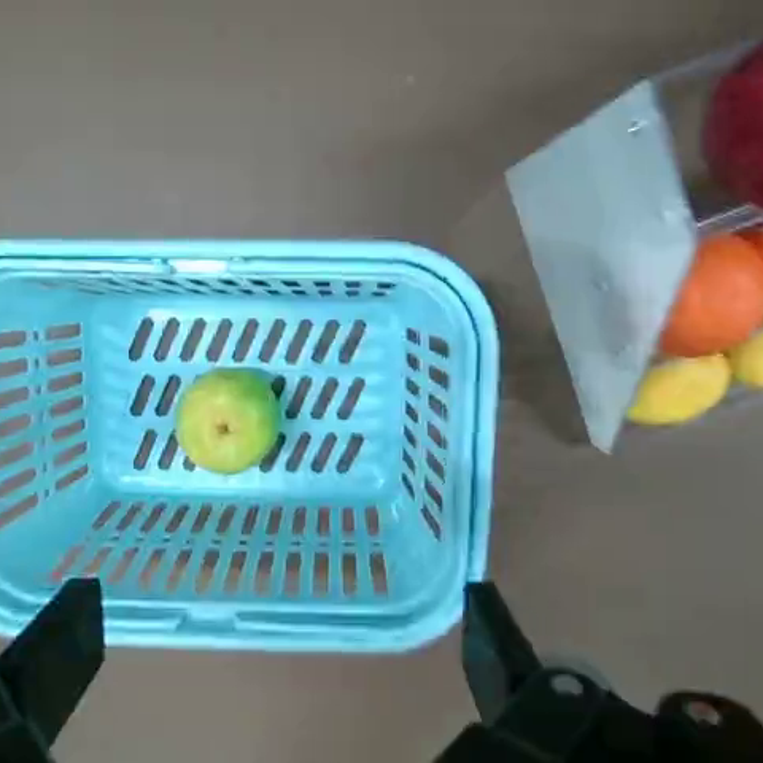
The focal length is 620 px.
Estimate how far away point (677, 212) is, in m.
0.275
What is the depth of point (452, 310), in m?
0.332
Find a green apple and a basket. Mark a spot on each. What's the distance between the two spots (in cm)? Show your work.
Green apple: at (229, 412), depth ≈ 45.0 cm
Basket: at (53, 350), depth ≈ 45.6 cm
Difference in the image plane ≈ 14.0 cm
Depth difference = 45.6 - 45.0 = 0.6 cm
Total distance = sqrt(difference in the image plane^2 + depth difference^2) = sqrt(14.0^2 + 0.6^2) = 14.0 cm
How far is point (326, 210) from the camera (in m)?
0.489
